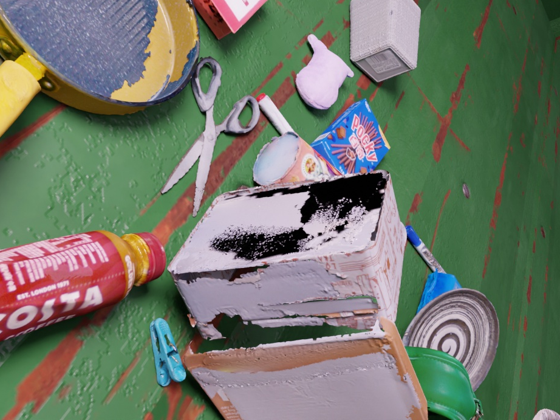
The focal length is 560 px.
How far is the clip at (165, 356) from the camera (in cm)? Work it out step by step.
Edges: (157, 318), (176, 382)
True span: about 5.5 cm
Span in pixels = sqrt((176 - 157)^2 + (382 - 318)^2) = 67 px
Depth = focal length * true span / span in pixels = 560 * 5.5 / 67 = 46.0 cm
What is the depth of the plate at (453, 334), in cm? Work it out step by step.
Edges: (416, 313), (492, 362)
True span: about 12.8 cm
Span in pixels = sqrt((492 - 416)^2 + (362 - 313)^2) = 90 px
Depth = focal length * true span / span in pixels = 560 * 12.8 / 90 = 79.6 cm
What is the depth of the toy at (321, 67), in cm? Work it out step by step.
Edges: (307, 36), (352, 76)
True span: about 8.1 cm
Span in pixels = sqrt((352 - 307)^2 + (76 - 36)^2) = 60 px
Depth = focal length * true span / span in pixels = 560 * 8.1 / 60 = 75.6 cm
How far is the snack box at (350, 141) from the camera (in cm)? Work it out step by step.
Edges: (317, 152), (368, 102)
True span: about 9.8 cm
Span in pixels = sqrt((368 - 317)^2 + (152 - 102)^2) = 71 px
Depth = focal length * true span / span in pixels = 560 * 9.8 / 71 = 77.3 cm
